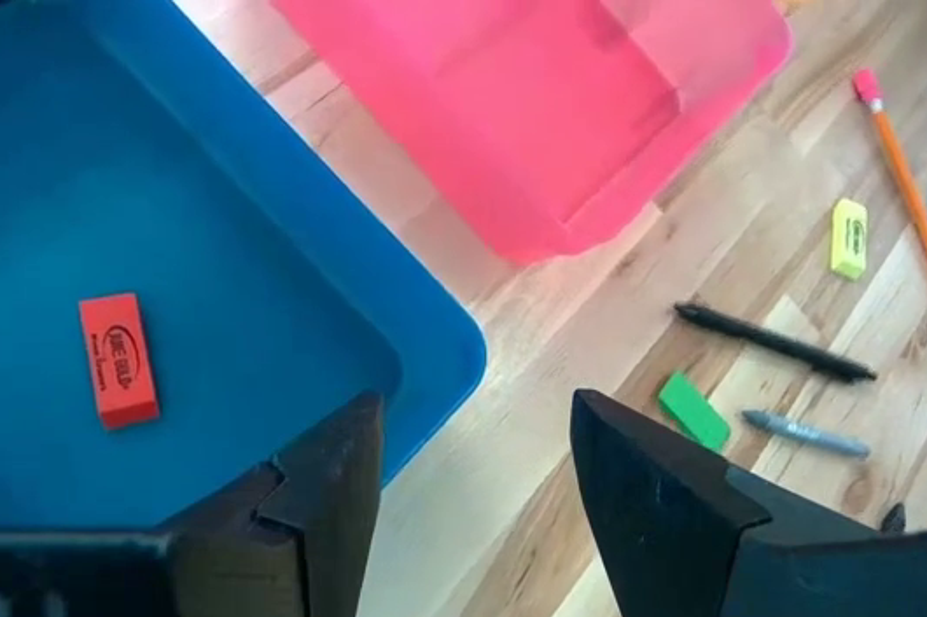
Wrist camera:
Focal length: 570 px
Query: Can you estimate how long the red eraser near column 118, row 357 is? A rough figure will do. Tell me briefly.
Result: 5 cm.
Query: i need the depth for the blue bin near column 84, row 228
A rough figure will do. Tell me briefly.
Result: About 23 cm.
